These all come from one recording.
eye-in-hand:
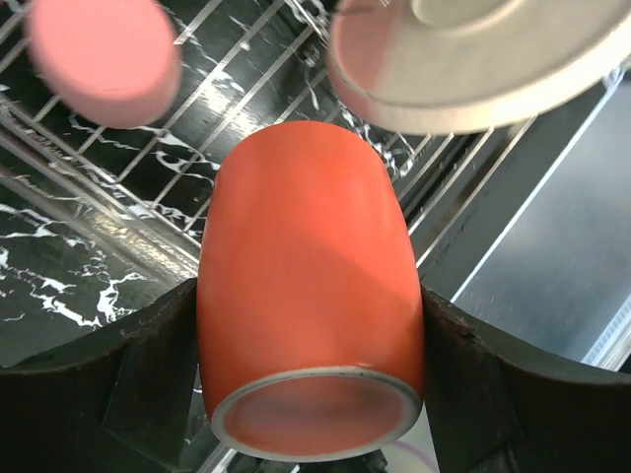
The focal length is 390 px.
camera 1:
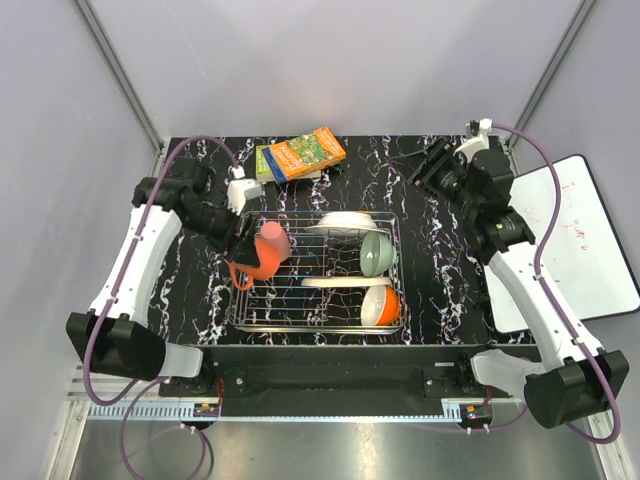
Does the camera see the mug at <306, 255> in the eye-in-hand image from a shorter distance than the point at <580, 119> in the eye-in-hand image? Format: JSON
{"answer": true}
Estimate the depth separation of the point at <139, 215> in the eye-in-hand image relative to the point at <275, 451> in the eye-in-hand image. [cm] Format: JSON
{"answer_cm": 19.0}
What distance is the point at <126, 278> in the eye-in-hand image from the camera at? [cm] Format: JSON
{"answer_cm": 31.8}
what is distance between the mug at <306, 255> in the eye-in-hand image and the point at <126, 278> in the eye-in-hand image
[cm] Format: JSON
{"answer_cm": 26.5}
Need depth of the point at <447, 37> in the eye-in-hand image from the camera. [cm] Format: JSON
{"answer_cm": 23.9}
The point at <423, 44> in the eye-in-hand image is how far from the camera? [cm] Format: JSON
{"answer_cm": 24.5}
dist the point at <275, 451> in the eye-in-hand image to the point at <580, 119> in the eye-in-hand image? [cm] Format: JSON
{"answer_cm": 55.6}
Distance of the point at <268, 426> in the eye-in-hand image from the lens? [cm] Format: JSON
{"answer_cm": 11.1}
